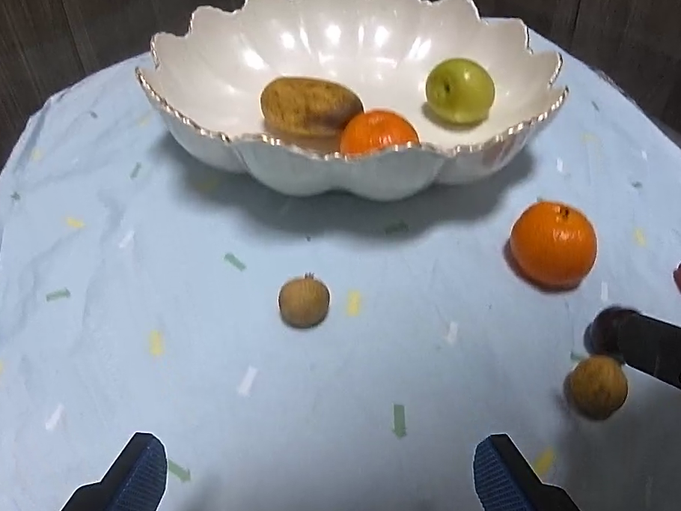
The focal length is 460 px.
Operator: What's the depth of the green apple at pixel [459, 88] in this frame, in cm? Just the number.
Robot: 26.5
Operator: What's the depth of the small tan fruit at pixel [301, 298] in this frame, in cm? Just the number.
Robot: 20.3
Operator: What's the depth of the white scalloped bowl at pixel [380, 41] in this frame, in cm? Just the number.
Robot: 34.8
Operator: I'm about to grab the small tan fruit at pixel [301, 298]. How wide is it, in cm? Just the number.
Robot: 2.3
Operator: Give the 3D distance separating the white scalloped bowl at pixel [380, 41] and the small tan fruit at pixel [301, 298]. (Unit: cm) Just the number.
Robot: 28.0
